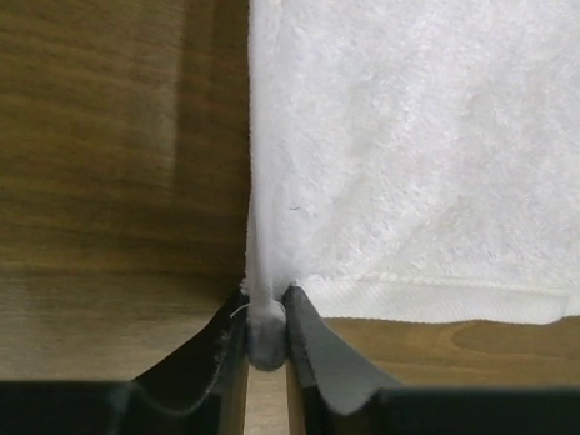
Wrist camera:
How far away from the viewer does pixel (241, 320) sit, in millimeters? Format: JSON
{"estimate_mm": 111}

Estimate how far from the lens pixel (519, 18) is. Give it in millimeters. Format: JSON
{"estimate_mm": 151}

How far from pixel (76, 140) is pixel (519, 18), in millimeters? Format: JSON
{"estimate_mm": 132}

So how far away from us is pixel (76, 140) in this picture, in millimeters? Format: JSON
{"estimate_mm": 111}

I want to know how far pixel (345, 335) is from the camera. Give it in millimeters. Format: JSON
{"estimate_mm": 182}

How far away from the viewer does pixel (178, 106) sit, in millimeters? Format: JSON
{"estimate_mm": 120}

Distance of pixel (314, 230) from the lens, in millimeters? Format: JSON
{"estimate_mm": 147}

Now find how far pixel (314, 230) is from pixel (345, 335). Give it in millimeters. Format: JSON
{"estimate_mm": 55}

